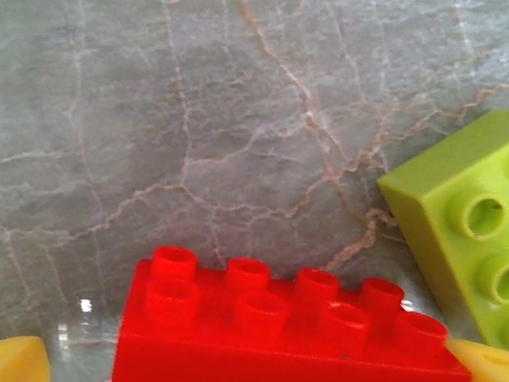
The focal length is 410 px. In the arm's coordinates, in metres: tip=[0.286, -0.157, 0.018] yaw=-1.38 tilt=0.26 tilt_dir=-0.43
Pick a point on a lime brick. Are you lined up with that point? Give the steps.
Lime brick: pixel (504, 230)
Where the gripper would land: (236, 357)
Error right in the picture ≈ 0.054 m
Error up in the picture ≈ 0.030 m
Picture right, in the arm's axes = (cos(yaw), sin(yaw)) = (cos(-1.38), sin(-1.38)) = (0.190, -0.982)
Picture up, in the arm's axes = (-sin(yaw), cos(yaw)) = (0.982, 0.190)
Move = error right * picture right + error up * picture up = 0.054 * (0.190, -0.982) + 0.030 * (0.982, 0.190) = (0.040, -0.047) m
Target = tip + move = (0.286, -0.157) + (0.040, -0.047) = (0.326, -0.204) m
Length of the move = sqrt(0.040^2 + (-0.047)^2) = 0.062 m
Lined up (within 0.02 m)? 0.062 >= 0.02, so no
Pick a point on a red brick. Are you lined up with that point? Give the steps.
Red brick: pixel (283, 366)
Where the gripper would land: (236, 357)
Error right in the picture ≈ 0.006 m
Error up in the picture ≈ 0.013 m, after correcting for the viewing angle (in raw pixels, the point is below the landing spot)
Picture right, in the arm's axes = (cos(yaw), sin(yaw)) = (cos(-1.38), sin(-1.38)) = (0.190, -0.982)
Picture up, in the arm's axes = (-sin(yaw), cos(yaw)) = (0.982, 0.190)
Move = error right * picture right + error up * picture up = 0.006 * (0.190, -0.982) + 0.013 * (0.982, 0.190) = (0.014, -0.003) m
Target = tip + move = (0.286, -0.157) + (0.014, -0.003) = (0.300, -0.160) m
Length of the move = sqrt(0.014^2 + (-0.003)^2) = 0.014 m
Lined up (within 0.02 m)? 0.014 < 0.02, so yes
